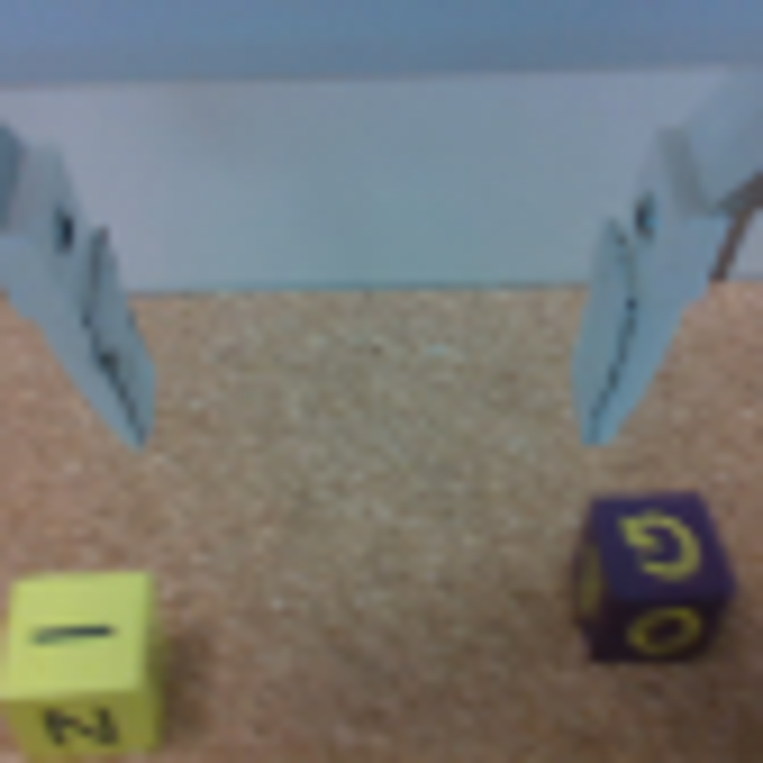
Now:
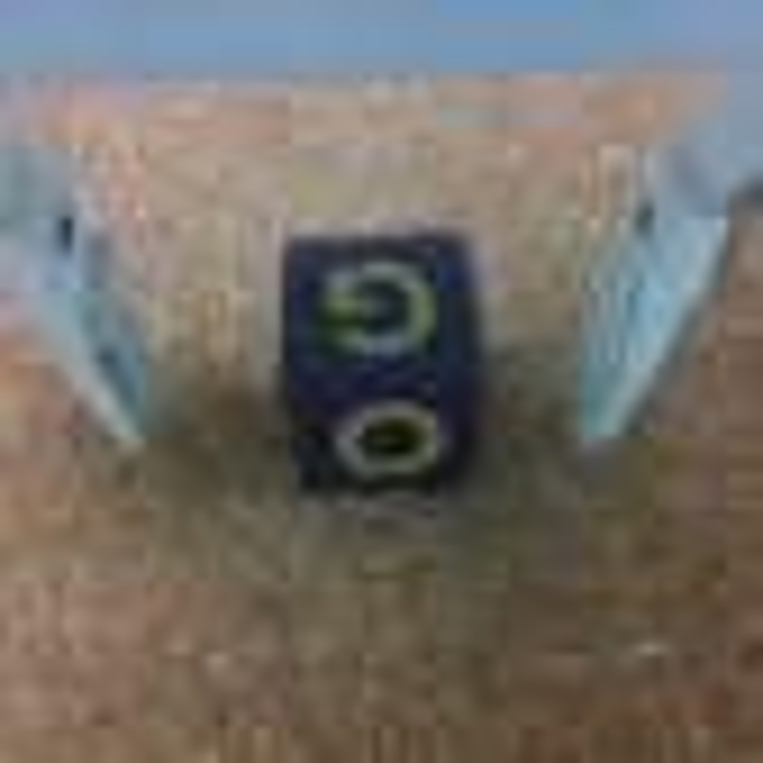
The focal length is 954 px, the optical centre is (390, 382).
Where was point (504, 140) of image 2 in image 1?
[672, 399]
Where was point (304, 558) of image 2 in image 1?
[603, 709]
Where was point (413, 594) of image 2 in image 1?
[681, 736]
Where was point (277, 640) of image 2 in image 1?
out of view
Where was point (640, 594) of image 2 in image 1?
out of view
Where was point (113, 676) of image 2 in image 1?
out of view
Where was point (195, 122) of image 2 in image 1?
[451, 382]
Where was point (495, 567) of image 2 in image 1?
[731, 718]
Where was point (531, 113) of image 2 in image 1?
[686, 378]
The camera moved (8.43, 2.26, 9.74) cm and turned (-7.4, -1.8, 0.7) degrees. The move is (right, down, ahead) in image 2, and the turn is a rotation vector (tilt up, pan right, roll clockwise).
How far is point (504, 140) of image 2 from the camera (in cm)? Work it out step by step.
Match in image 1: (672, 399)
Lens distortion: small
Without the rotation = (672, 399) rotated by (7.4, 1.8, -0.7) degrees = (706, 271)
Shift in x = 706 - 504 = 202 px
Pixels from centre = 706 - 390 = 316 px
Depth = (focal length × move right - pixels from centre × move ahead) / shift = (954 × 8.43 - 316 × 9.74) / 202 = (8042.22 - 3077.84) / 202 = 4964.38 / 202 = 24.6 cm
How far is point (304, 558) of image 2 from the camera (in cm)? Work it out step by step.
Match in image 1: (603, 709)
Lens distortion: small
Without the rotation = (603, 709) rotated by (7.4, 1.8, -0.7) degrees = (630, 576)
Shift in x = 630 - 304 = 326 px
Pixels from centre = 630 - 390 = 240 px
Depth = (focal length × move right - pixels from centre × move ahead) / shift = (954 × 8.43 - 240 × 9.74) / 326 = (8042.22 - 2337.6) / 326 = 5704.62 / 326 = 17.5 cm
